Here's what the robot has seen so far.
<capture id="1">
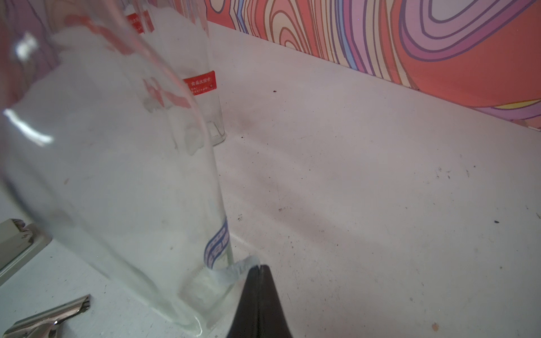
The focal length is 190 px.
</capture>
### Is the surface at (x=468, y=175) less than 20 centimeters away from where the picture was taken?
no

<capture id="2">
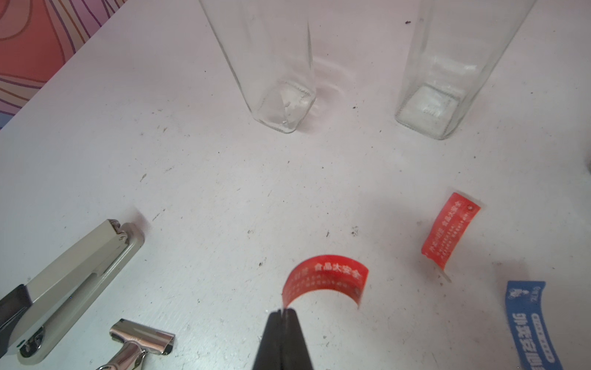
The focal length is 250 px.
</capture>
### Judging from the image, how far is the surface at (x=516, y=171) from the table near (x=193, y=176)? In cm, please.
31.1

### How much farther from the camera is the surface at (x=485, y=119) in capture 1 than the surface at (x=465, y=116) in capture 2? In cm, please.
11.1

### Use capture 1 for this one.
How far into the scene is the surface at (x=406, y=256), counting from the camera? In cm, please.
22.7

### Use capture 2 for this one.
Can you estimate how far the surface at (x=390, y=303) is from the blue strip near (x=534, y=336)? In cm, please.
8.9

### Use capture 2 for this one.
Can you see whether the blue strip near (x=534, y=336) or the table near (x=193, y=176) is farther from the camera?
table

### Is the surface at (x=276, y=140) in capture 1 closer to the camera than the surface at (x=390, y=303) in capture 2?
no

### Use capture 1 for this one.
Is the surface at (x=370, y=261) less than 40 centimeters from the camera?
yes

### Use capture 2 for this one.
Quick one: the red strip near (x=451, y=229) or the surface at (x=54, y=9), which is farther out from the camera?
surface at (x=54, y=9)

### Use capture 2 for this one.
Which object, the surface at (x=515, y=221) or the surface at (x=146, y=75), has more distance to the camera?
surface at (x=146, y=75)

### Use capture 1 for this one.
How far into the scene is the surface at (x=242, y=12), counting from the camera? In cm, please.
48.6

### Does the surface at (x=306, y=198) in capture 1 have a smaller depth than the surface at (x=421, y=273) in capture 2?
no

